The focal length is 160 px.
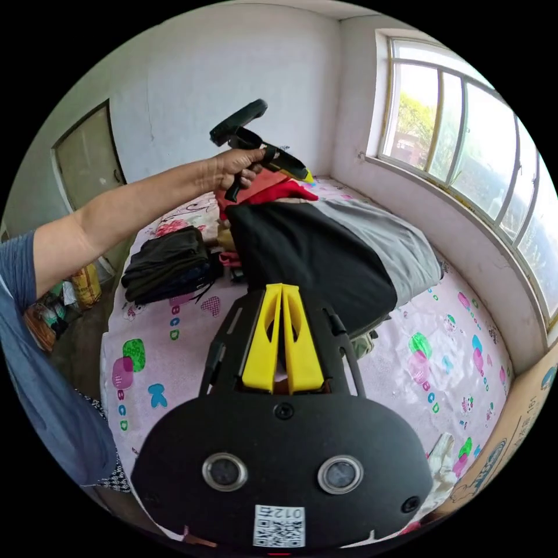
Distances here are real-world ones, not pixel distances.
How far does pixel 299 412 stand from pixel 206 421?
3.1 centimetres

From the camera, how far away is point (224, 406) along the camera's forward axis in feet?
0.145

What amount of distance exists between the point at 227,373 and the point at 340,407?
0.150 feet

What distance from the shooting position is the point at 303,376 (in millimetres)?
61

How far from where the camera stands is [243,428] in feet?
0.127

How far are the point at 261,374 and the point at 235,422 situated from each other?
0.023m

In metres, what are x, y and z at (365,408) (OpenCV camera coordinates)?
(0.030, 0.043, 0.042)

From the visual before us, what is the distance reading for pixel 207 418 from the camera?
0.131 feet

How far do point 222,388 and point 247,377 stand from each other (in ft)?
0.037

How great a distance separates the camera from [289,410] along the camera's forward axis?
4.6 cm

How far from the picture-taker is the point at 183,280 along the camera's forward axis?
1.676ft

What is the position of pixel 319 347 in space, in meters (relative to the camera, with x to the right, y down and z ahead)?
(0.019, 0.030, 0.072)

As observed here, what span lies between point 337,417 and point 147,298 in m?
0.683

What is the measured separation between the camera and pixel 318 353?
0.070 meters

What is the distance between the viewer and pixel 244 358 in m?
0.066

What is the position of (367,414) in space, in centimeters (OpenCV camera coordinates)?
(3.0, 4.5, 4.0)

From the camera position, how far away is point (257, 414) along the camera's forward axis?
0.043 metres
